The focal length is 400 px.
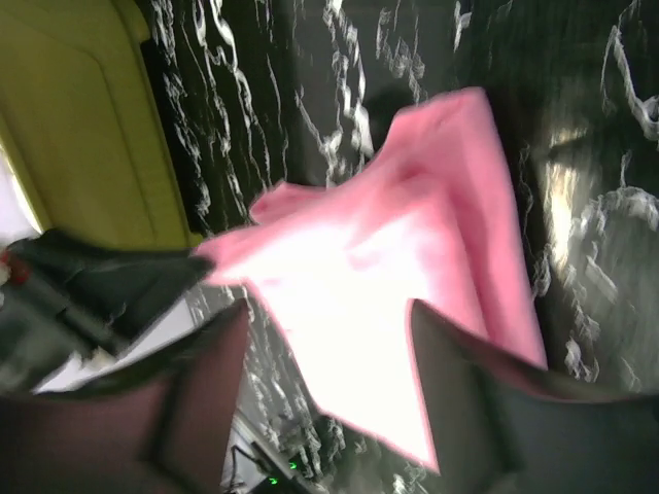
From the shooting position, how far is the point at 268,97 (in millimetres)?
312

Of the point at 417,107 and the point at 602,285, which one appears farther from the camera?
the point at 417,107

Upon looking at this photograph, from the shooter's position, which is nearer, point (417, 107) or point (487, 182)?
point (487, 182)

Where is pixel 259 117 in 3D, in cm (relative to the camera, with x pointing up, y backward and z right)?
(11.0, -33.1, -6.1)

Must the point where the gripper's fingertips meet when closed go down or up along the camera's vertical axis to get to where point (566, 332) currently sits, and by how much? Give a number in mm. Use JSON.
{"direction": "down", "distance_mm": 20}

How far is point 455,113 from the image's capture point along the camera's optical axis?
18.0 cm

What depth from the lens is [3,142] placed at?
0.361 metres

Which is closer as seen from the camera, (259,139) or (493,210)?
(493,210)

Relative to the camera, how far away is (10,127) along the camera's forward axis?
0.363 meters

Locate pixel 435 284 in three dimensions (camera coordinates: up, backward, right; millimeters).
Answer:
(-17, -203, 51)

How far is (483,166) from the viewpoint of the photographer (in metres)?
0.182

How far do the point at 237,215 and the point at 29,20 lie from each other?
25.3cm

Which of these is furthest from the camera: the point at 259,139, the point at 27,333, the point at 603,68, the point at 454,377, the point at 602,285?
the point at 259,139

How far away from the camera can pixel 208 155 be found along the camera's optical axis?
43.8 centimetres

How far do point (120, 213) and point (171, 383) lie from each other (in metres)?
0.445

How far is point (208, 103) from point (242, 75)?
0.079m

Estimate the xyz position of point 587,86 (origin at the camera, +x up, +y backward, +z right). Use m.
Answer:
(0.062, -0.150, 0.096)

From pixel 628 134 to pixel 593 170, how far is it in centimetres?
1.7

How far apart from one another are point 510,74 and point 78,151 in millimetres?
416

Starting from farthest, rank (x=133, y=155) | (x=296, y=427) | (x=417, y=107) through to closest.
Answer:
(x=296, y=427) → (x=133, y=155) → (x=417, y=107)

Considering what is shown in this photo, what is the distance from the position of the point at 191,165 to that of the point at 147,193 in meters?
0.061

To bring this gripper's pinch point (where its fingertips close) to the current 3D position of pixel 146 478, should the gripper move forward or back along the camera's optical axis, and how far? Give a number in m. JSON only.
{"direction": "back", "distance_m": 0.083}

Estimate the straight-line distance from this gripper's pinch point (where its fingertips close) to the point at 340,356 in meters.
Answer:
0.175

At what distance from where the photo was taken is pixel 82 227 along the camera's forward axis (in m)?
0.430

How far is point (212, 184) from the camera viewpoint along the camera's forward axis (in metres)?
0.457

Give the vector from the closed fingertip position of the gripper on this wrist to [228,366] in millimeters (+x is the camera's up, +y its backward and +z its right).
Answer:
(-12, 40, -27)

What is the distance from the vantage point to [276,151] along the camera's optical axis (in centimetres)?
33.1
